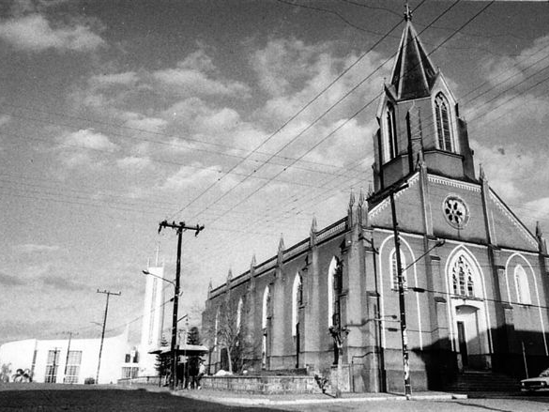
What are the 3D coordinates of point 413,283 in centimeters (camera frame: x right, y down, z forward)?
(982, 550, 3471)

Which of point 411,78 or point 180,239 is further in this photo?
point 411,78

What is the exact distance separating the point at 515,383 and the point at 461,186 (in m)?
15.1

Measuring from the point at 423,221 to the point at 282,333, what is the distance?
16.9m

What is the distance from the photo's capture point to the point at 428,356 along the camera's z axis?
108ft

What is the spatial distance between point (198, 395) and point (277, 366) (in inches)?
801

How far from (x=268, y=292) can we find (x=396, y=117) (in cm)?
2115

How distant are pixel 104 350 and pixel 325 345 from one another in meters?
51.5

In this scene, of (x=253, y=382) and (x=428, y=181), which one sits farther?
(x=428, y=181)

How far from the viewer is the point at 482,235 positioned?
1527 inches

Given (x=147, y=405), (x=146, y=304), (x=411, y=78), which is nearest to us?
(x=147, y=405)

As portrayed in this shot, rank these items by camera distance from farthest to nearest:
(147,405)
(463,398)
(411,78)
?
(411,78), (463,398), (147,405)

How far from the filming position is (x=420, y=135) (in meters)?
40.0

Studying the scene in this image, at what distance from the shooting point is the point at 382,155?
43179 mm

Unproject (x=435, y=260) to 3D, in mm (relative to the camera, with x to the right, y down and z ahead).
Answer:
(11492, 3871, 34931)

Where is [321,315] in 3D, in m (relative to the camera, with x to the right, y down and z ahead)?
(3.67, 8.55, 38.39)

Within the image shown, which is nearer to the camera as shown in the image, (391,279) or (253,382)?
(253,382)

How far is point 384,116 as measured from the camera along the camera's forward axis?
43.6 m

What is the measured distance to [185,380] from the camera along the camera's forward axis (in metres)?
33.1

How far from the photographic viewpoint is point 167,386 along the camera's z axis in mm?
37403

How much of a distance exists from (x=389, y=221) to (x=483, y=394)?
13.2m

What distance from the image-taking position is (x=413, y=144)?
40.2m

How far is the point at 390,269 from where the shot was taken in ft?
114
